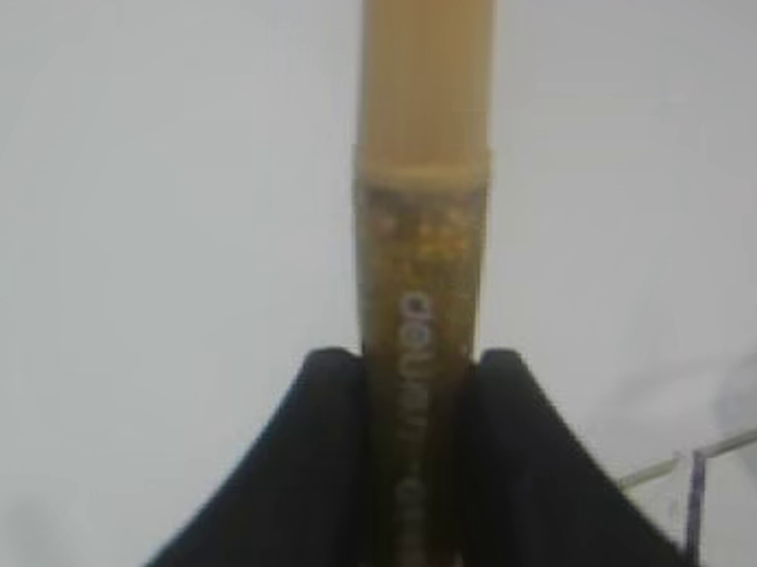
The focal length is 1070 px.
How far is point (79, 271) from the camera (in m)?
0.41
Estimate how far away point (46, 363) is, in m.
0.37
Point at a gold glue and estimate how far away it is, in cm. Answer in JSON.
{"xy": [426, 203], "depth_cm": 10.2}
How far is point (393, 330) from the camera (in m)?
0.11
